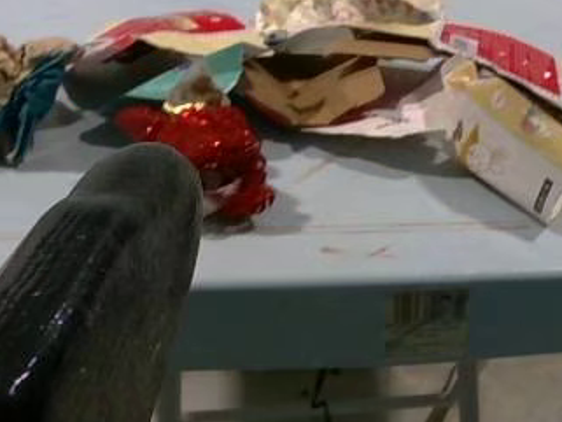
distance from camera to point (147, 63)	39.8 cm
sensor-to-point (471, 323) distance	29.3 cm
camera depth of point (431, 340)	29.7 cm
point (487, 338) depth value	29.7 cm
